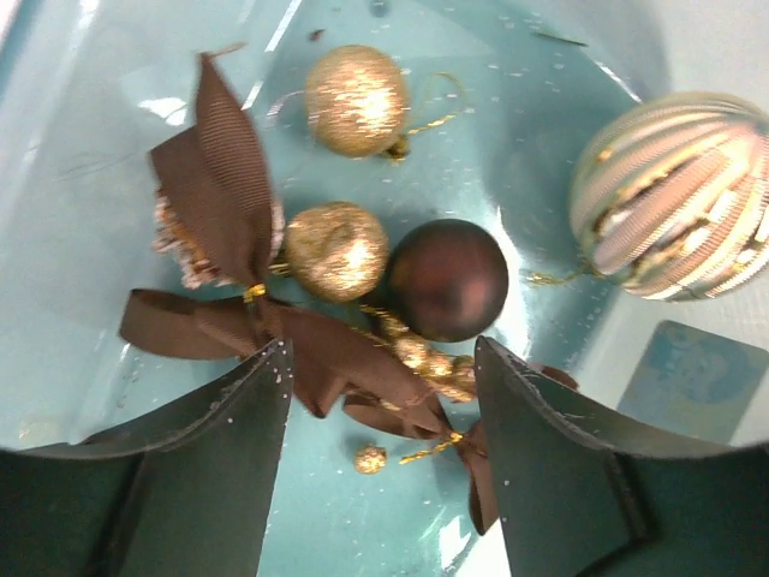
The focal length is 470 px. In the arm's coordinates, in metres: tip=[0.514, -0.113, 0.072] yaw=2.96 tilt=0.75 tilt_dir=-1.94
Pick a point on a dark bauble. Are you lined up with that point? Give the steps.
Dark bauble: at (447, 279)
Spot straight below the gripper: (371, 329)
Error right in the image ≈ 0.025 m
Error up in the image ≈ 0.020 m
Image right, in the arm's axes = (cos(yaw), sin(yaw)) = (cos(2.96), sin(2.96)) = (-0.984, 0.181)
Image up, in the arm's axes = (-sin(yaw), cos(yaw)) = (-0.181, -0.984)
Move = error right · image right + error up · image up = 0.025 · (-0.984, 0.181) + 0.020 · (-0.181, -0.984) = (-0.028, -0.015) m
New position = tip + move = (0.514, -0.113) + (-0.028, -0.015) = (0.486, -0.128) m
Distance to move = √((-0.028)² + (-0.015)²) = 0.032 m
Lined up (within 0.02 m)? 0.032 ≥ 0.02, so no
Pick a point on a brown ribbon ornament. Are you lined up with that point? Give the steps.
Brown ribbon ornament: at (323, 362)
Spot straight below the gripper: (371, 329)
Error right in the image ≈ -0.018 m
Error up in the image ≈ -0.010 m
Image right, in the arm's axes = (cos(yaw), sin(yaw)) = (cos(2.96), sin(2.96)) = (-0.984, 0.181)
Image up, in the arm's axes = (-sin(yaw), cos(yaw)) = (-0.181, -0.984)
Move = error right · image right + error up · image up = -0.018 · (-0.984, 0.181) + (-0.010) · (-0.181, -0.984) = (0.020, 0.007) m
New position = tip + move = (0.514, -0.113) + (0.020, 0.007) = (0.534, -0.106) m
Distance to move = √(0.020² + 0.007²) = 0.021 m
Lined up (within 0.02 m)? 0.021 ≥ 0.02, so no
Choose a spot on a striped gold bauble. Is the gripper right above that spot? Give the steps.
Striped gold bauble: at (673, 197)
Spot straight below the gripper: (371, 329)
Error right in the image ≈ 0.094 m
Error up in the image ≈ 0.047 m
Image right, in the arm's axes = (cos(yaw), sin(yaw)) = (cos(2.96), sin(2.96)) = (-0.984, 0.181)
Image up, in the arm's axes = (-sin(yaw), cos(yaw)) = (-0.181, -0.984)
Move = error right · image right + error up · image up = 0.094 · (-0.984, 0.181) + 0.047 · (-0.181, -0.984) = (-0.101, -0.029) m
New position = tip + move = (0.514, -0.113) + (-0.101, -0.029) = (0.413, -0.142) m
Distance to move = √((-0.101)² + (-0.029)²) = 0.105 m
Lined up (within 0.02 m)? 0.105 ≥ 0.02, so no
